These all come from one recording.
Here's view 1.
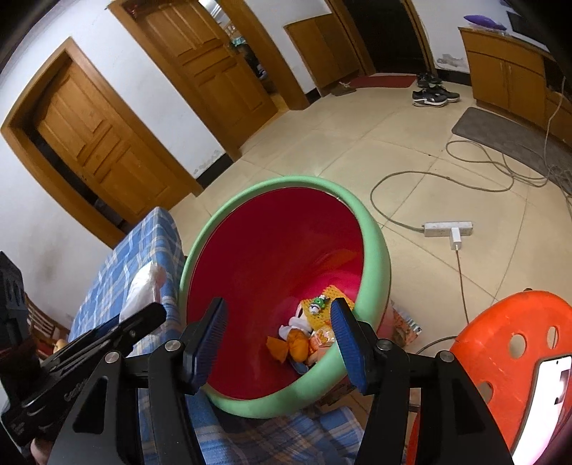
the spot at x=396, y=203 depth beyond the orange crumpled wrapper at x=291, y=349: 47 cm
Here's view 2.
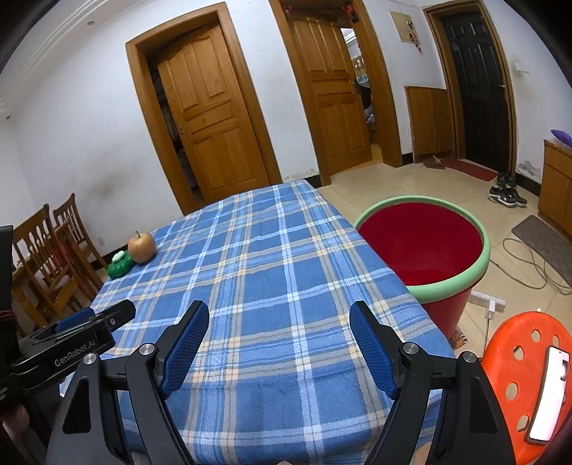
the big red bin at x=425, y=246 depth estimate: 40 cm
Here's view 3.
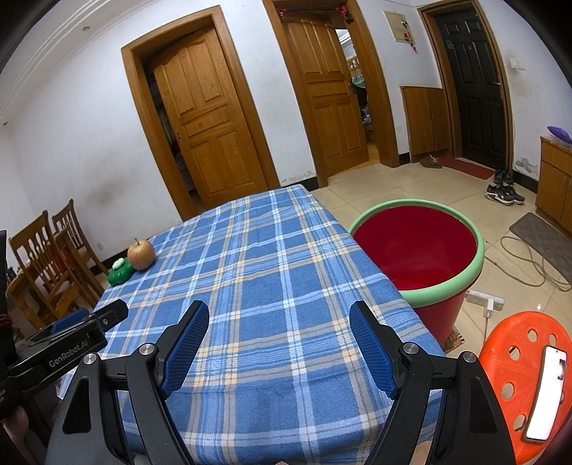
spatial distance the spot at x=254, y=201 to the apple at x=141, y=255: 31 cm
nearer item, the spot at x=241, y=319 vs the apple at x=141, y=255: The spot at x=241, y=319
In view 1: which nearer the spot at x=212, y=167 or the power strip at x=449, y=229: The power strip at x=449, y=229
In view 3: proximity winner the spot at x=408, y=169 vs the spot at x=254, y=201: The spot at x=254, y=201
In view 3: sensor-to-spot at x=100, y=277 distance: 188 cm
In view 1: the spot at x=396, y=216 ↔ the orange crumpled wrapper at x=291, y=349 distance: 67 cm
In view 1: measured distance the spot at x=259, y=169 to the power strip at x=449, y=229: 128 cm
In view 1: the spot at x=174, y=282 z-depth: 26 cm
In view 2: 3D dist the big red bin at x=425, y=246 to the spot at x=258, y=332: 39 cm
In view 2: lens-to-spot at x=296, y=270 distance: 28 cm
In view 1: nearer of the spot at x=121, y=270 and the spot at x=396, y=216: The spot at x=121, y=270
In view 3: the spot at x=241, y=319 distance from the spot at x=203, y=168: 222 cm
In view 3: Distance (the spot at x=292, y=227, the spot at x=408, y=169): 214 cm
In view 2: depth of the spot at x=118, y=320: 14 cm
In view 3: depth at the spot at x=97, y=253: 191 cm
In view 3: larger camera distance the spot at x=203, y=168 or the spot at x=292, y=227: The spot at x=203, y=168
